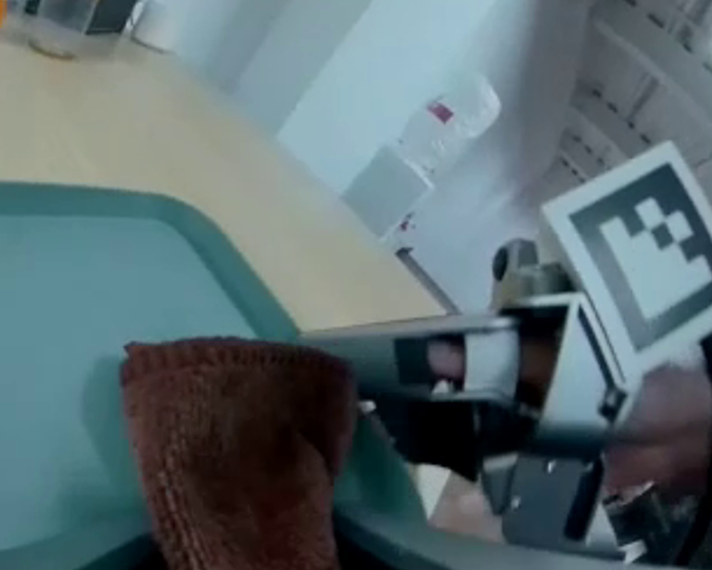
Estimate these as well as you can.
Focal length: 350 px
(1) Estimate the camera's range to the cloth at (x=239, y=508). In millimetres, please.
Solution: 69 millimetres
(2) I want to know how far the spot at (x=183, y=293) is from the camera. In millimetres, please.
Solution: 167 millimetres
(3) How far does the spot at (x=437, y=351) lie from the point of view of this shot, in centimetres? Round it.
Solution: 14 centimetres
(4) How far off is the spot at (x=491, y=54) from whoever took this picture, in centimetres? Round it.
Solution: 183 centimetres
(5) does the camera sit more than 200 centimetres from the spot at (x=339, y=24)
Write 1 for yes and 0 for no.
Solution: 0
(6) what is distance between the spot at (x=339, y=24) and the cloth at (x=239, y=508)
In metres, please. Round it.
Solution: 1.07 metres
